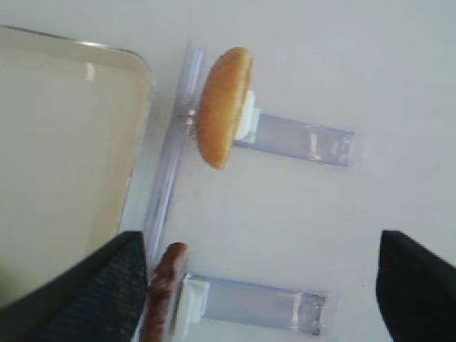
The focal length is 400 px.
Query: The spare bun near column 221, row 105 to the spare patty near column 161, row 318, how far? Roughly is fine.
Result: 14 centimeters
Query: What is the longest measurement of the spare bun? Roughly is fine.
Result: 9 centimeters
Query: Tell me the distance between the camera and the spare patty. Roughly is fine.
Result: 25 centimeters
